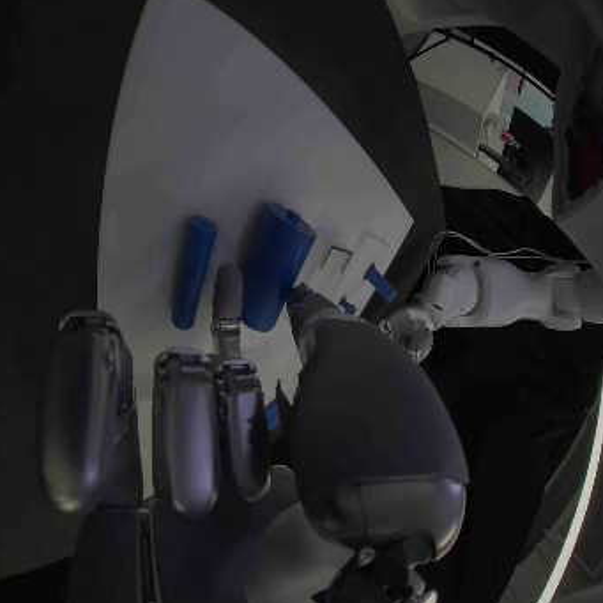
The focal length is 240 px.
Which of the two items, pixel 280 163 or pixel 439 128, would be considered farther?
pixel 439 128

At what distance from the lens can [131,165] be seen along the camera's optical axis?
0.075 metres

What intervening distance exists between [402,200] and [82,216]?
31.2 centimetres

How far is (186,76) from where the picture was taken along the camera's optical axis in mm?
72

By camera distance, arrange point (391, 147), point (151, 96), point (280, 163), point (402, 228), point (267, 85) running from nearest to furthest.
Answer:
point (151, 96) → point (267, 85) → point (280, 163) → point (391, 147) → point (402, 228)

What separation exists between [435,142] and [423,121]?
1.499 metres

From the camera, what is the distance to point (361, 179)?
195 mm

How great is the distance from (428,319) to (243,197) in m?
0.402

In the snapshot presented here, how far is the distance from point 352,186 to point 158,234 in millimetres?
152

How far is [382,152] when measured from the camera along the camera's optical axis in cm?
19.7

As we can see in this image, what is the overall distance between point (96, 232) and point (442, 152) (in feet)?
5.792

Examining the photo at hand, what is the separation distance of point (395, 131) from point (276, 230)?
0.156 metres

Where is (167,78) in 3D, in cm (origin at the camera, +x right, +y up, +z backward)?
(-4.8, 7.1, -6.7)

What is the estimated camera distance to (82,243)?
0.072m

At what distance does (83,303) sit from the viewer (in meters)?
0.082

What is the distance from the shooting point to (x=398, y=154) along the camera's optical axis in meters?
0.219

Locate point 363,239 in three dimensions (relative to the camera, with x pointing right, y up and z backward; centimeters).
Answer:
(6.6, 5.3, -24.9)

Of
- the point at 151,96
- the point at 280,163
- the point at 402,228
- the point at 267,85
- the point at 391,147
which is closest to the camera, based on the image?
the point at 151,96

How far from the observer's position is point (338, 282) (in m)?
0.255

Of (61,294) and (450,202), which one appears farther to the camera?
(450,202)

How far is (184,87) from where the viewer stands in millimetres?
74

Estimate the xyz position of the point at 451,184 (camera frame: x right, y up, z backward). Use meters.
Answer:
(0.939, 0.588, -1.277)

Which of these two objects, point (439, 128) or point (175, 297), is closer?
point (175, 297)
